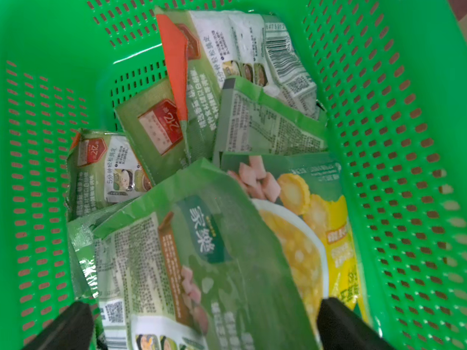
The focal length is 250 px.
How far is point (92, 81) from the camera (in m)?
0.25
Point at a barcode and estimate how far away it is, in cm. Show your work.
Pixel: (284, 59)
Edge pixels: (273, 37), (290, 72)
Size in the image = √((290 - 273)² + (72 - 37)²) = 39 px
Real size ≈ 3.0 cm
Depth = focal length · real size / size in the image = 250 · 3.0 / 39 = 19.2 cm
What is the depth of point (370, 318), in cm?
17.8
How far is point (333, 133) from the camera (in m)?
0.18
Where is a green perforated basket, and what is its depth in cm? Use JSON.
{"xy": [464, 266], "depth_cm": 11.5}
